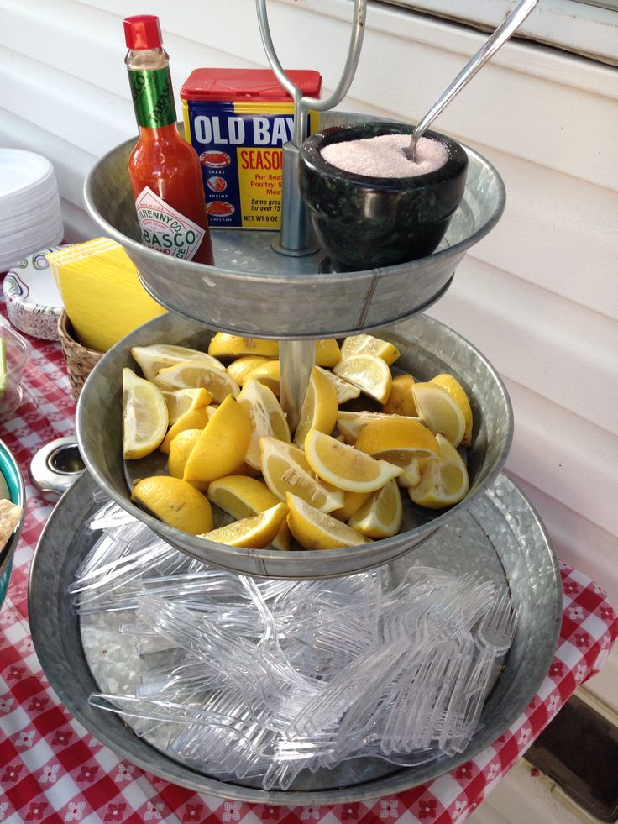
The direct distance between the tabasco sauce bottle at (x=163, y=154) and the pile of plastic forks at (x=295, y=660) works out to 37.0 cm.
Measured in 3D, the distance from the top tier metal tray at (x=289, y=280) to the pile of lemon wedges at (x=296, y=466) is 18.8 cm.
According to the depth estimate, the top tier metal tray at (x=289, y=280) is 48.1 cm from the camera.
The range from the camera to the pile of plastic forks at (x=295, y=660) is 68.3 cm.
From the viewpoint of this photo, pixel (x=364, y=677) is 66.4 cm away.
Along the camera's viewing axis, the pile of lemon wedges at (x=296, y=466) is 63.7 cm out.
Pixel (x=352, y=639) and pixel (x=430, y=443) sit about 16.6 cm from each other.
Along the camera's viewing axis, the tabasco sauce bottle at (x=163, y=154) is 56.4 cm out.
